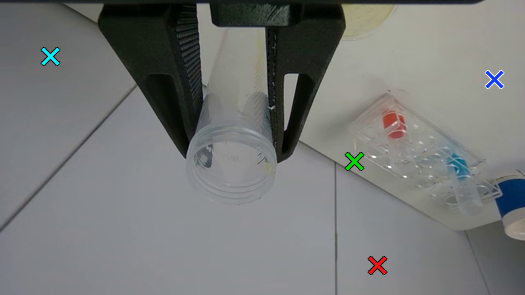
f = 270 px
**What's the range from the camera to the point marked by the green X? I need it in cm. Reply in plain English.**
The distance from the camera to the point marked by the green X is 53.8 centimeters.

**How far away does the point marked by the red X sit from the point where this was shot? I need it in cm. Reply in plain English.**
The point marked by the red X appears at a camera distance of 45.4 centimeters.

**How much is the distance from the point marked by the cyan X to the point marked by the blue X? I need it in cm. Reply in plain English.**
Between the point marked by the cyan X and the point marked by the blue X, the distance is 62.1 centimeters.

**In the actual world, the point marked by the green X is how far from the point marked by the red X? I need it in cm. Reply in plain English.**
The point marked by the red X lies at a distance from the point marked by the green X of about 19.5 centimeters.

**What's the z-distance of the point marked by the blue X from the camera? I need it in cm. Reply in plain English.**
Seen from the camera, the point marked by the blue X lies at a depth of 37.1 centimeters.

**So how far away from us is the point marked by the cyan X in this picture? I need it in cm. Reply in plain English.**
The point marked by the cyan X is at a depth of 36.9 centimeters.

